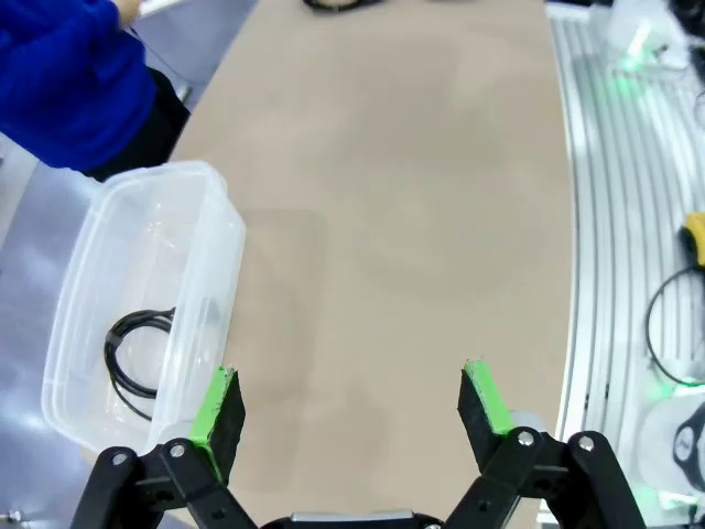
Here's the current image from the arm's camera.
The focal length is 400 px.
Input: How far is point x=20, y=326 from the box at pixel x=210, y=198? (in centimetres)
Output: About 251.3 centimetres apart.
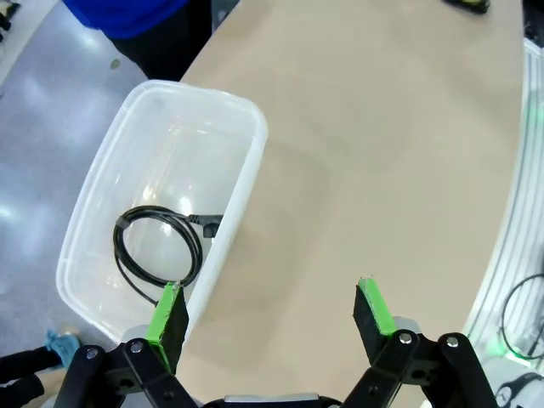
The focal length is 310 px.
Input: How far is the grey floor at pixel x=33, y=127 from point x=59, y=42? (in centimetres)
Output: About 82.2 centimetres apart.
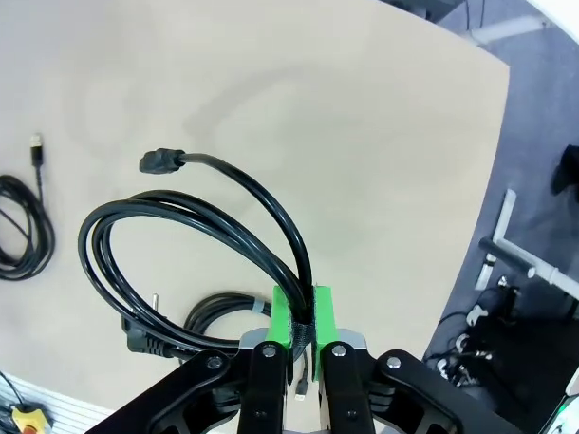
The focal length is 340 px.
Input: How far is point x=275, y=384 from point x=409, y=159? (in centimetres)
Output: About 32.7 centimetres apart.
